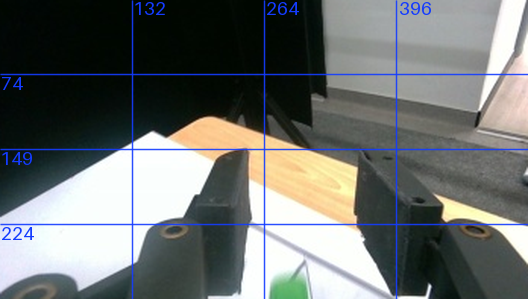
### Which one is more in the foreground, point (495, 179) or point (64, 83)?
Point (64, 83).

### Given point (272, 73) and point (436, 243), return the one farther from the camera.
Point (272, 73).

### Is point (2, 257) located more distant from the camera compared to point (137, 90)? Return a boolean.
False

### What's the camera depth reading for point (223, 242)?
~7.4 cm.

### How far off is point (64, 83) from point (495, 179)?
~138.2 cm.

